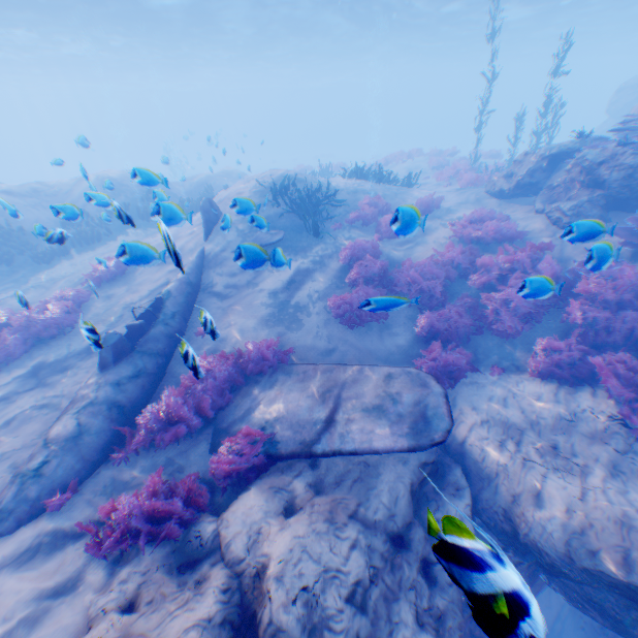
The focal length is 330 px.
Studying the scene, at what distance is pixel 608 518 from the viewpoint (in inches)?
207

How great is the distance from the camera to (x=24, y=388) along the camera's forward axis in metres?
7.68

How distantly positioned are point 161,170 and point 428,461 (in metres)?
55.0

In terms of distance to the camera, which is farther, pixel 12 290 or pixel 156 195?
pixel 12 290

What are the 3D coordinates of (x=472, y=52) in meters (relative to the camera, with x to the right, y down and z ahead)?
(21.87, -38.13, 47.53)

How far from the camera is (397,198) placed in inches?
574

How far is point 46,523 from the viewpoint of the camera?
15.9ft

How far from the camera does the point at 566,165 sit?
451 inches

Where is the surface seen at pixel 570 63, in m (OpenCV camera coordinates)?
(48.64, -49.48, 64.67)

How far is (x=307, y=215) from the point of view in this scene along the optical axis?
12449 millimetres

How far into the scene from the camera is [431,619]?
4.46 m

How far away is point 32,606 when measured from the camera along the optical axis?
12.7ft

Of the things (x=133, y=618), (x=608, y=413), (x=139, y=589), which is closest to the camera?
(x=133, y=618)

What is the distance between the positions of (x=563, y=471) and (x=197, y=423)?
22.3 feet

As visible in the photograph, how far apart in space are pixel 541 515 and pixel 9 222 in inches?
810

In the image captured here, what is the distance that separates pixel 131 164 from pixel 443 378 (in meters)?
71.0

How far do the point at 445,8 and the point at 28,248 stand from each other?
116 ft

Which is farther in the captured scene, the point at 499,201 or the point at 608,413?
the point at 499,201

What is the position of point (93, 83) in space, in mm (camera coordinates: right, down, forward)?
(-38989, -40706, 56527)

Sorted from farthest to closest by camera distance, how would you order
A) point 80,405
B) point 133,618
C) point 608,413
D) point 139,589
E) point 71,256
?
point 71,256
point 608,413
point 80,405
point 139,589
point 133,618

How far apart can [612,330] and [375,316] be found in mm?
5192

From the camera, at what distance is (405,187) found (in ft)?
55.9

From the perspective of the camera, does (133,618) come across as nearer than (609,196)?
Yes
